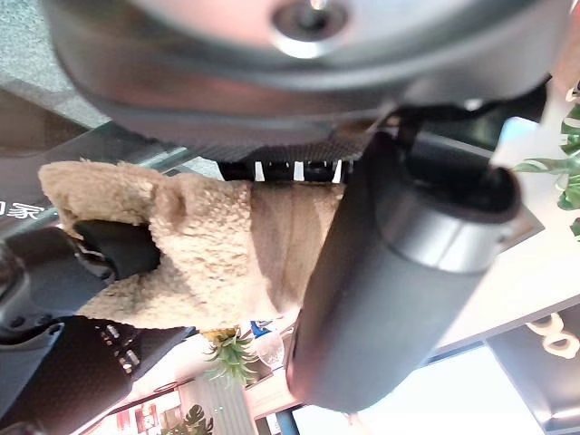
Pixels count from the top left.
[request] From the camera, how far is point (266, 245)? Answer in a sentence.
[reply] The camera is 0.106 m from point (266, 245).
[request] Of point (550, 330) and point (38, 239), which has the smaller depth? Tell me briefly.
[reply] Point (38, 239), I think.
[request] Point (266, 245) from point (10, 308), distance? Answer in a sentence.
[reply] My estimate is 0.082 m.
[request] What distance is point (89, 277) from the camera at? Tell me briefly.
[reply] 0.103 m from the camera.
[request] Is the gap between the camera and point (10, 308) smaller than 0.04 m? True or false?
[reply] False.
[request] Say the depth of point (387, 362). Tell me briefly.
[reply] Looks like 0.070 m.
[request] Please give distance of point (38, 239) from point (387, 362). Answer in a sentence.
[reply] They're about 0.119 m apart.
[request] What is the distance between the camera and point (401, 349)? Tell me briefly.
[reply] Depth: 0.067 m.
